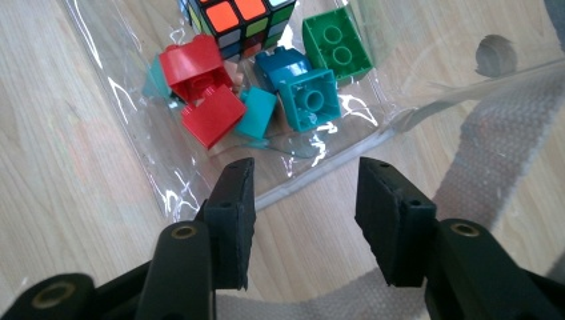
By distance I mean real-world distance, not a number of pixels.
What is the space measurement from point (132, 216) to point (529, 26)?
15.96 inches

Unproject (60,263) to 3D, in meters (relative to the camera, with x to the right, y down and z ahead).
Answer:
(-0.146, 0.067, 0.189)

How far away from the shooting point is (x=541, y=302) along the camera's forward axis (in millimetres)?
48

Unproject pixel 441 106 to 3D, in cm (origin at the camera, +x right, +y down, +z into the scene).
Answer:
(14.5, -5.0, 26.1)

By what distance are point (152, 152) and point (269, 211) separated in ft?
0.312

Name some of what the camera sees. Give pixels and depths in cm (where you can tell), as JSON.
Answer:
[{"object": "webbing strap", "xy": [493, 151]}, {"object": "green brick", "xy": [336, 42], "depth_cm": 19.4}, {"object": "puzzle cube", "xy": [240, 19], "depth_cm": 16.5}]

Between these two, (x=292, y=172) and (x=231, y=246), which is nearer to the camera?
(x=231, y=246)

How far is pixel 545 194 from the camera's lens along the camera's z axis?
0.286 m

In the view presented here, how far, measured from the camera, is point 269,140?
223 mm

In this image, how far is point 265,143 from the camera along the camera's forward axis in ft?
0.730

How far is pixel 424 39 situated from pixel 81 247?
0.320 m

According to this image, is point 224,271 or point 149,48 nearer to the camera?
point 224,271

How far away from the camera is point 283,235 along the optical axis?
22.4 centimetres

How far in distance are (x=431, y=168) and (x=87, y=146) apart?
27.2 centimetres

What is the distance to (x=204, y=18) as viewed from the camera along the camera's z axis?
0.534 feet

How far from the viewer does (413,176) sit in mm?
252

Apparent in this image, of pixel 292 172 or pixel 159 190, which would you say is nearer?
pixel 159 190

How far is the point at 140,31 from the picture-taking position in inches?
8.11
